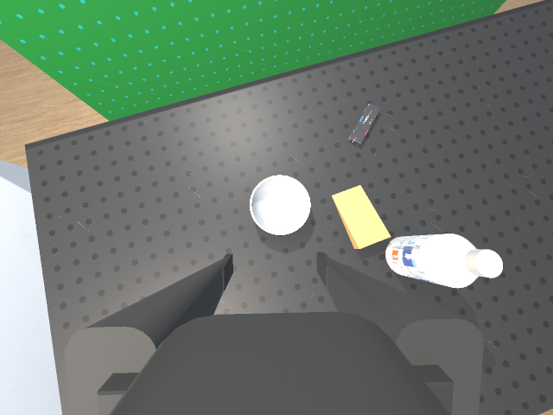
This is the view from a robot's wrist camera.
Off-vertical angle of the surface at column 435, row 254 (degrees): 36
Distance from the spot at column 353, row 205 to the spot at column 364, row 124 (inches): 6.4
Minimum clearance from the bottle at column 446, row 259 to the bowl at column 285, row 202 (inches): 6.0
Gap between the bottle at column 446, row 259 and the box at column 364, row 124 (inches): 7.3
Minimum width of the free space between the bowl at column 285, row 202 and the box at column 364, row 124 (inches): 5.5
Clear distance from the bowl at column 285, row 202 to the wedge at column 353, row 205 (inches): 2.2
